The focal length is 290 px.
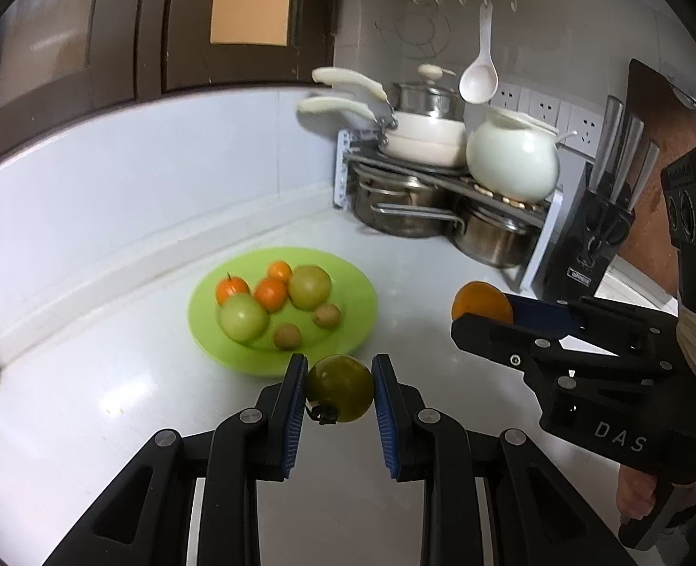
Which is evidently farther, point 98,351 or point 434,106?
point 434,106

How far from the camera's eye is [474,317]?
4.94 inches

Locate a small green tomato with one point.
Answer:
[340,387]

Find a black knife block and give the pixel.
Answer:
[591, 237]

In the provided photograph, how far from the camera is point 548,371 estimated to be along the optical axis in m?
0.081

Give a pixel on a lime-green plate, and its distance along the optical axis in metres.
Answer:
(356, 289), 0.352 metres

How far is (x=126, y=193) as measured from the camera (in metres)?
0.285

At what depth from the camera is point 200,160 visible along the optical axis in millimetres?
351

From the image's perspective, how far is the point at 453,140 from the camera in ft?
1.375

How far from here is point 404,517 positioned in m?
0.159

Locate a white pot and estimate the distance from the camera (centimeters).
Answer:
[512,162], 32.1 centimeters

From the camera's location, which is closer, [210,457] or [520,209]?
[210,457]

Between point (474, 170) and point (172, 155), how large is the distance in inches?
17.06

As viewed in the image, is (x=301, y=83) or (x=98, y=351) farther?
(x=301, y=83)

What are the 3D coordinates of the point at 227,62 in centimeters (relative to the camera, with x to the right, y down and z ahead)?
(-19.4, -36.4, 34.2)

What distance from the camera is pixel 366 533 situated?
14.9cm

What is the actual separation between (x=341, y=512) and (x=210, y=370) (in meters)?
0.181

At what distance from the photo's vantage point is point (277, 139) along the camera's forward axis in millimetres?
431

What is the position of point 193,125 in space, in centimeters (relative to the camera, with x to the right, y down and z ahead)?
(-21.1, -22.0, 31.5)

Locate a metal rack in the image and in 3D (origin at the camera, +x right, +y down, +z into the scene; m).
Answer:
[442, 181], at (0.145, -0.155, 0.406)

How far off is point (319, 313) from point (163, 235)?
26.6 cm

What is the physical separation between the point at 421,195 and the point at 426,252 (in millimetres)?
98
